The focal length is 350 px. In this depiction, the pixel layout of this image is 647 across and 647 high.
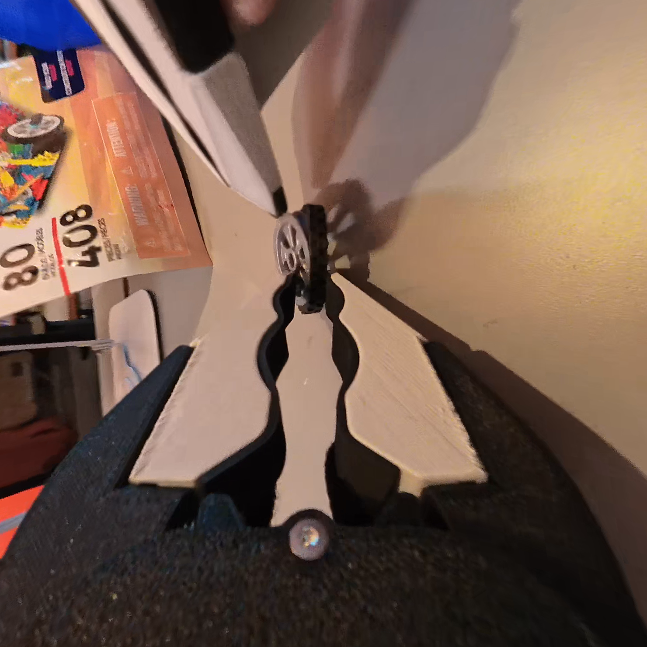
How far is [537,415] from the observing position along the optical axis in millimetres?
101

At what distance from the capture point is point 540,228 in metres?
0.097

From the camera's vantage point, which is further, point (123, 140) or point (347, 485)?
point (123, 140)

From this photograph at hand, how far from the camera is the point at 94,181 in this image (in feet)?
0.735

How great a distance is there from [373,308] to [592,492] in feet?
0.242

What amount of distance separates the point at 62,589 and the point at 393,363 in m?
0.072

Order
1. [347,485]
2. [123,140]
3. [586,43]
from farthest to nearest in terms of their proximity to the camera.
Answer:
[123,140] > [347,485] > [586,43]

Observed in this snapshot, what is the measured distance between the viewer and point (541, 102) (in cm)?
9.4

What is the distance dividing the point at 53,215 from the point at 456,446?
259 mm

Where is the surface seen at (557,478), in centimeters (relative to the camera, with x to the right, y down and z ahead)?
(4.2, 2.8, 6.5)

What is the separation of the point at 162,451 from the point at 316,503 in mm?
126

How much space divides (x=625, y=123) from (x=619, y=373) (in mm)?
59

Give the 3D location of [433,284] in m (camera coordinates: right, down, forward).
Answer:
(0.037, -0.013, 0.120)

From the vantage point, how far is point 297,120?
0.163m

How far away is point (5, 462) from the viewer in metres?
0.991

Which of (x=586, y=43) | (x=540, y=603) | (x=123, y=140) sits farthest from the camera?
(x=123, y=140)

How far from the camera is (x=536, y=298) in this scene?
0.099m

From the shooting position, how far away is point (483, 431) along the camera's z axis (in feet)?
0.238

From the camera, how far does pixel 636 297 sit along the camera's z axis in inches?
3.31

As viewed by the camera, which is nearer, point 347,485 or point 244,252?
point 347,485

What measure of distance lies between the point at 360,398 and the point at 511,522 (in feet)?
0.112

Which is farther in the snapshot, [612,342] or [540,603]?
[612,342]

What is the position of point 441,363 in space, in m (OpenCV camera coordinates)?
(0.030, 0.010, 0.089)
